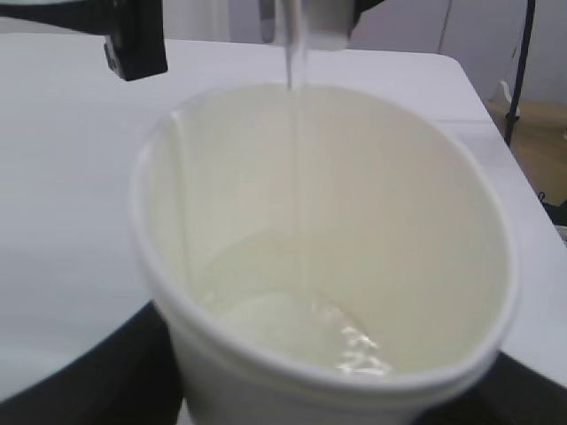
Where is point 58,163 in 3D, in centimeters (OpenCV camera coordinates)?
(-15.9, -2.5, 31.1)

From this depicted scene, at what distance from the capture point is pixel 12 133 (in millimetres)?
342

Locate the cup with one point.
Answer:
[373, 203]

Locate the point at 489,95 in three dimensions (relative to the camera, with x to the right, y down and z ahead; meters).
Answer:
(0.611, -0.306, 1.305)

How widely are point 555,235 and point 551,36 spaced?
1242 mm

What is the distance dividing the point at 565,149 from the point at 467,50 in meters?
0.40

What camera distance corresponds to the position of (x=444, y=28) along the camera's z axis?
3.779 ft

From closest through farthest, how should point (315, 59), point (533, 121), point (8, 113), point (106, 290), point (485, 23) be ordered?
1. point (106, 290)
2. point (8, 113)
3. point (315, 59)
4. point (485, 23)
5. point (533, 121)

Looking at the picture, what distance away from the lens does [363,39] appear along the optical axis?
1.14 metres

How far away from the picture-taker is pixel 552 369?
19.3 centimetres

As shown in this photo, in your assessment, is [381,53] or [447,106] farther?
[381,53]

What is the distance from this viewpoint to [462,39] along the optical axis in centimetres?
117.8

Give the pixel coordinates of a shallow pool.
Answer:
(291, 319)

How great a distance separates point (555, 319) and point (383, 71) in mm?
312

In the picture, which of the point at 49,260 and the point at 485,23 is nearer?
the point at 49,260

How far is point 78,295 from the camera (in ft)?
0.72

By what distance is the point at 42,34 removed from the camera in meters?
0.52

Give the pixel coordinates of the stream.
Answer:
(298, 177)

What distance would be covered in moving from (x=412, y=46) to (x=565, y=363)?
3.634 ft

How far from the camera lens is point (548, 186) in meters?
1.11
